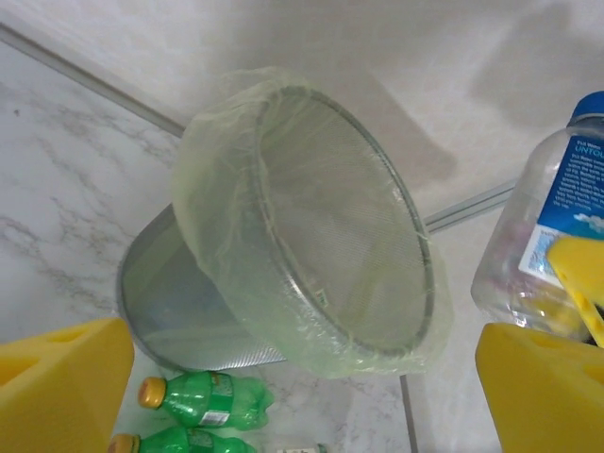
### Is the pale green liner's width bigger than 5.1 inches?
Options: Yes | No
Yes

